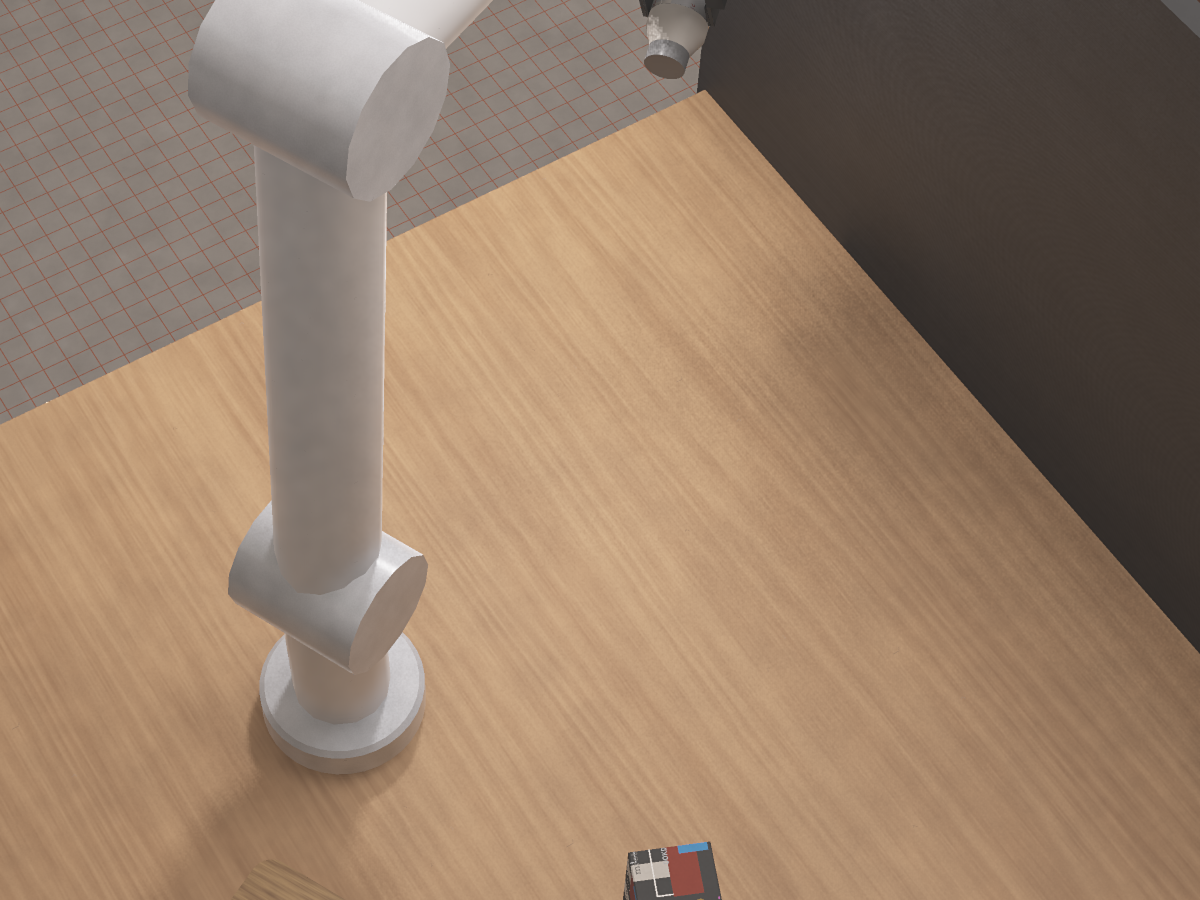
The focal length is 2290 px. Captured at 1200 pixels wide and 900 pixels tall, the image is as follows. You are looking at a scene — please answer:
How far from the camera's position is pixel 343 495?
4.688 ft

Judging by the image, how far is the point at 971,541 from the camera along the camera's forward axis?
181.5 centimetres

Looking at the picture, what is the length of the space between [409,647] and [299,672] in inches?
4.29

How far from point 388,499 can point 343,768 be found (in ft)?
0.793

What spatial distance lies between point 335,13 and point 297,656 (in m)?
0.582

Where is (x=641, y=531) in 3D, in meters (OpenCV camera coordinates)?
(0.033, 0.065, 1.809)

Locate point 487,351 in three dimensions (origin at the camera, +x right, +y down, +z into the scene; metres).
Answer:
(-0.093, -0.082, 1.899)

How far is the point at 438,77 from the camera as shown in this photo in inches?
47.15

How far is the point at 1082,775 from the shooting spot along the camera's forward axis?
170.7 cm

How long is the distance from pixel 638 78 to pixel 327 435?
1.915 meters

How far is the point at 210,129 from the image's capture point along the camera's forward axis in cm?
313.2

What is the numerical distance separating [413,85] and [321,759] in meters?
0.648

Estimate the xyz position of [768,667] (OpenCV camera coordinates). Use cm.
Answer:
(12.9, 16.6, 174.7)

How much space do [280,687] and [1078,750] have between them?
0.599 m

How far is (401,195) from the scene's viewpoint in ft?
10.109

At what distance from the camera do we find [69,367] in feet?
9.547

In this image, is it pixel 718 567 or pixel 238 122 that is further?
pixel 718 567

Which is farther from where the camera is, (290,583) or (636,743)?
(636,743)

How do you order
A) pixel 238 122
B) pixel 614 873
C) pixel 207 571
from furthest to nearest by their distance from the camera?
1. pixel 207 571
2. pixel 614 873
3. pixel 238 122

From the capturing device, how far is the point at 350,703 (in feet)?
5.397

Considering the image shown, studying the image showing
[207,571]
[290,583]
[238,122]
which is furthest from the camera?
[207,571]

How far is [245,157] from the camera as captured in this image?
3.108 meters
